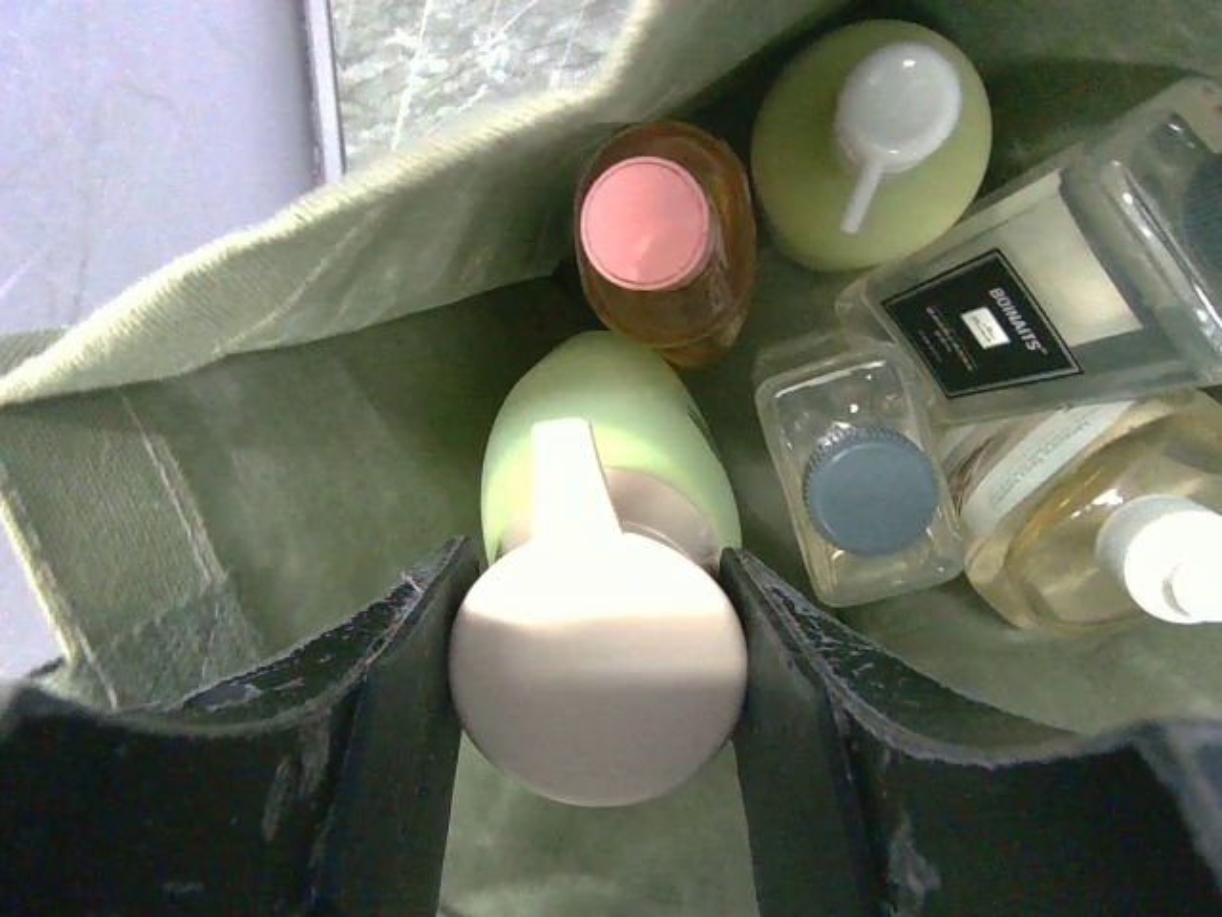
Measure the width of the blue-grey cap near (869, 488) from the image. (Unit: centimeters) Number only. 3.5
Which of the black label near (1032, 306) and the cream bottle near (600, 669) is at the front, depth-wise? cream bottle
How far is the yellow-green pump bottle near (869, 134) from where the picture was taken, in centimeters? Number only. 19.4
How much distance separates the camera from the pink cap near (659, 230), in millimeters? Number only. 175
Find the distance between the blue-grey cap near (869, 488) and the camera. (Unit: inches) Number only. 7.8
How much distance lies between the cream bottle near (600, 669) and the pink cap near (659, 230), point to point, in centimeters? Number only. 10.7
